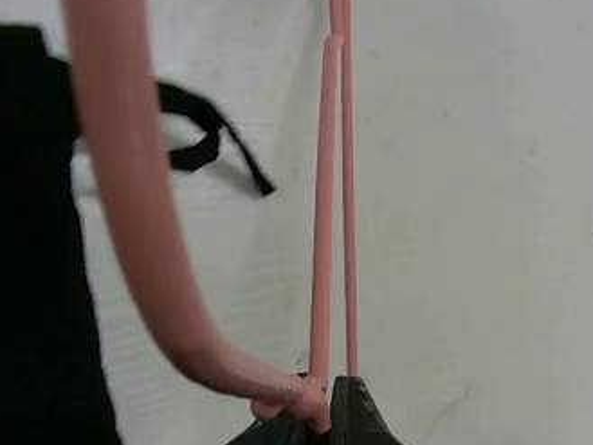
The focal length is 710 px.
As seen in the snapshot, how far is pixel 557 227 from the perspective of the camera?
37.3 cm

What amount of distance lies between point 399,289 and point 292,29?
120 mm

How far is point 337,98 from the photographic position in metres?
0.31

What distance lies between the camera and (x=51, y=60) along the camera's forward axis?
0.21 metres

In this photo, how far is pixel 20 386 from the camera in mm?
207

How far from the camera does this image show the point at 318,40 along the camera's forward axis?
30.8 centimetres

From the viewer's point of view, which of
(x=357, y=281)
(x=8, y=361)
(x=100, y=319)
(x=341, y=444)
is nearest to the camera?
(x=341, y=444)

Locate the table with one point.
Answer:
(559, 197)

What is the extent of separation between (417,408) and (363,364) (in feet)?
0.13

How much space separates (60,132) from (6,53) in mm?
24

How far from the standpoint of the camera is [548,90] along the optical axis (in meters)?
0.38

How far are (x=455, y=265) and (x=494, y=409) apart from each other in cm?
7.9

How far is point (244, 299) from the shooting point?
0.931ft

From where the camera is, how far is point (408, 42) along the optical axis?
331mm

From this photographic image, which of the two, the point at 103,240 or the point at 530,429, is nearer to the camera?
the point at 103,240

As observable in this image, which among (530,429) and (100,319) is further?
(530,429)

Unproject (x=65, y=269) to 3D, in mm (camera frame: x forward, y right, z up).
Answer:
(214, -67, -14)

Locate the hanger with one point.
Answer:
(118, 143)

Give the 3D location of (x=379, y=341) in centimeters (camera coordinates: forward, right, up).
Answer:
(31.3, 3.8, -5.4)
